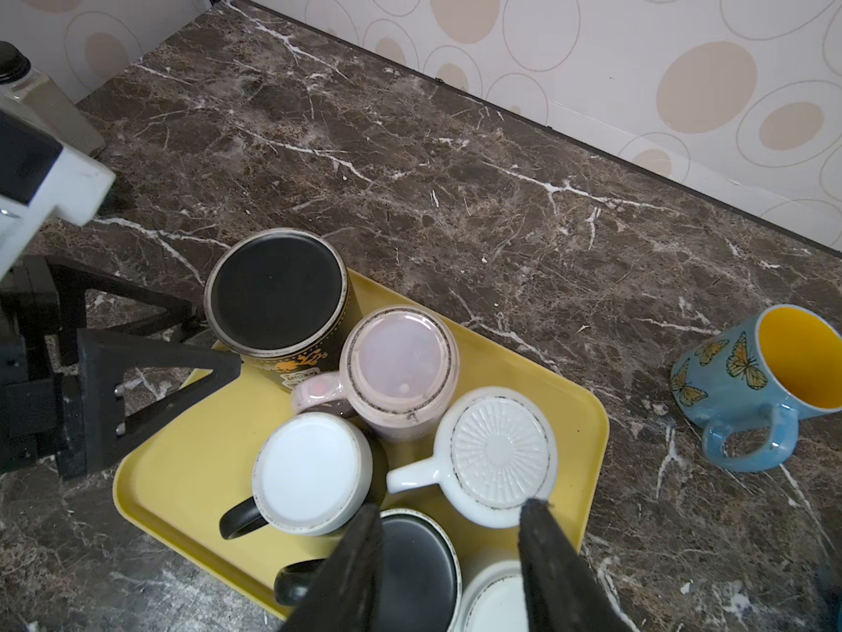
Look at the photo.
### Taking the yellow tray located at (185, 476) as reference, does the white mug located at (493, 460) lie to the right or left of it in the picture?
right

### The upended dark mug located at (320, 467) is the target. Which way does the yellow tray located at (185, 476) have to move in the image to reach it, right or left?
right

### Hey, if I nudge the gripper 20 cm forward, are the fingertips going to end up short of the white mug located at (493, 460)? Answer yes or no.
No

